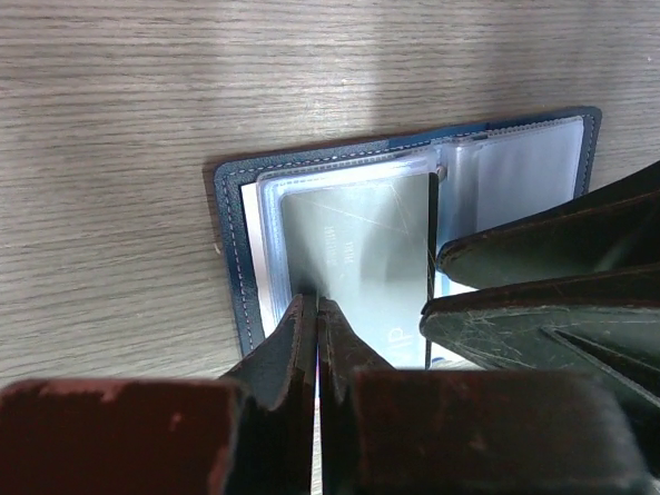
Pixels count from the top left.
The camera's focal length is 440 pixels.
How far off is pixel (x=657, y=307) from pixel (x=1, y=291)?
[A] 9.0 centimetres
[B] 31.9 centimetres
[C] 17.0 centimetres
C
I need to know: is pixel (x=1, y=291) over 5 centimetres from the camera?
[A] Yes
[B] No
A
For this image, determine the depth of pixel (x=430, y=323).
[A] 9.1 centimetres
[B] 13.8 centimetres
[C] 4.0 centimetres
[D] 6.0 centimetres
B
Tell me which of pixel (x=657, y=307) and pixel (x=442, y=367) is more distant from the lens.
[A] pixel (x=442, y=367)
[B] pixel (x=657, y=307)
A
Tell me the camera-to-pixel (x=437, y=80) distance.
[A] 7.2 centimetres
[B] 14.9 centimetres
B
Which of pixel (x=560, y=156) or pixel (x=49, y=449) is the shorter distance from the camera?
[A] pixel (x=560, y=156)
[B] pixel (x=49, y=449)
B
